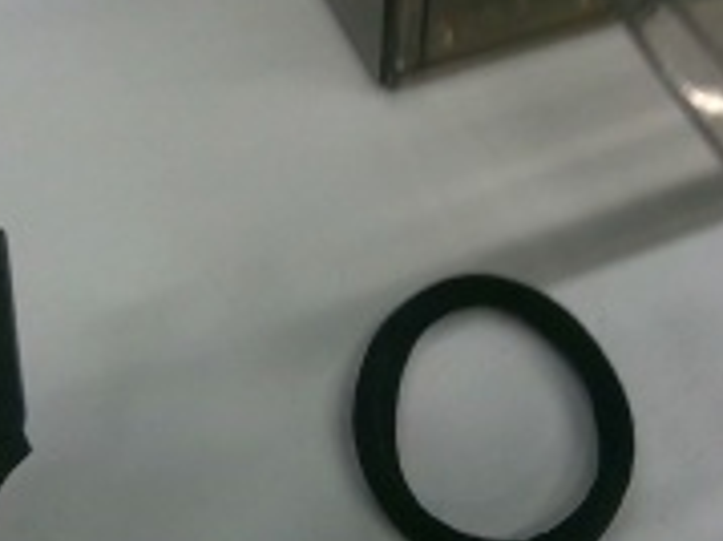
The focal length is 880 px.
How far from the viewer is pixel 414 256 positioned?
6.45 inches

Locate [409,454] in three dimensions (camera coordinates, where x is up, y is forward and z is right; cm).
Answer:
(-3.0, 14.5, 0.8)

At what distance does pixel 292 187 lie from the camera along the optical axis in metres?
0.171

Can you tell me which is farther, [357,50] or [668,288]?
[357,50]

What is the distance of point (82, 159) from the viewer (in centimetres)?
17.3

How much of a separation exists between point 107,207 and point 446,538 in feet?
0.288

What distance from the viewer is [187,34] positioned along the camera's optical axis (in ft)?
0.628

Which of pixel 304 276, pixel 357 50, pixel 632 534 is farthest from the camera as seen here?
pixel 357 50

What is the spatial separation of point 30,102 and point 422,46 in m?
0.082

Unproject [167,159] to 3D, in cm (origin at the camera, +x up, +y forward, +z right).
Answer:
(2.2, 17.4, -3.9)

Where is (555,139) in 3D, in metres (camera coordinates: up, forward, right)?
(0.027, 0.179, 0.039)

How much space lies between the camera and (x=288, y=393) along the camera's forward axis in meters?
0.150

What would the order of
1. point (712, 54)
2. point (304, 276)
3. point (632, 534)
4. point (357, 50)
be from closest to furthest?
1. point (712, 54)
2. point (632, 534)
3. point (304, 276)
4. point (357, 50)

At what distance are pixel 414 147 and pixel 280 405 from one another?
6.0 centimetres

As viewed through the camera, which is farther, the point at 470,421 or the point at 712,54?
the point at 470,421

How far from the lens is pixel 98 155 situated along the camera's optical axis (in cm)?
17.4

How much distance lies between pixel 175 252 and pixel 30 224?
0.029 meters

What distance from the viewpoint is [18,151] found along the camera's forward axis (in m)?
0.174

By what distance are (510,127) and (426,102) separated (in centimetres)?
1.8

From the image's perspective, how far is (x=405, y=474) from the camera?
0.469ft

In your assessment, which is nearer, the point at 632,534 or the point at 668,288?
the point at 632,534

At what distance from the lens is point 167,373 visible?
0.151m

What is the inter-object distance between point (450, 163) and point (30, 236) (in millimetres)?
82
